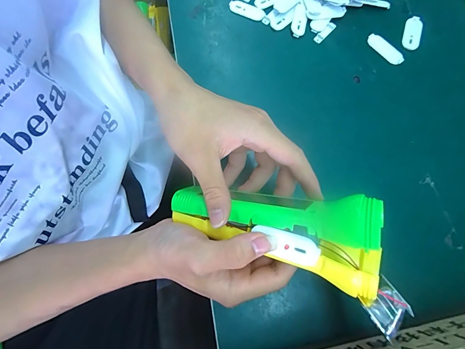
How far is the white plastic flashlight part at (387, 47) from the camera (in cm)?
36.8
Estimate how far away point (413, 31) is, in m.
0.37
